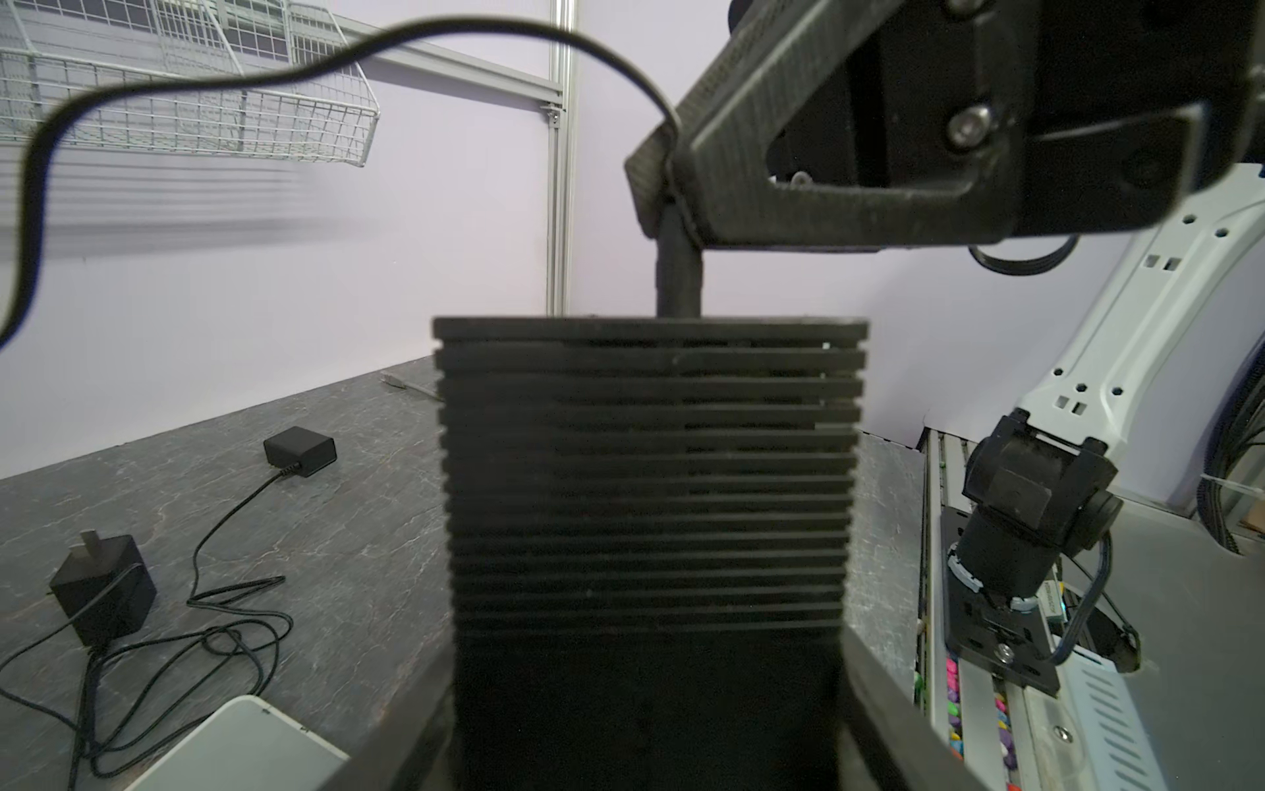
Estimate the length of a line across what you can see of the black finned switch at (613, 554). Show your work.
Physical size: about 6.3 cm
Edge pixels: (449, 554), (848, 554)
Size in pixels = 848 - 449 = 399 px
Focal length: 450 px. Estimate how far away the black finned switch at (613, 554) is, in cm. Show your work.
Depth = focal length * physical size / size in pixels = 450 * 6.3 / 399 = 7.1 cm
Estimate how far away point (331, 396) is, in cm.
56.9
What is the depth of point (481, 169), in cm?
75.1
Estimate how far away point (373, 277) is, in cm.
64.4
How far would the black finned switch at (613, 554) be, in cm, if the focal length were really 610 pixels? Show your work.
Depth = focal length * physical size / size in pixels = 610 * 6.3 / 399 = 9.6 cm
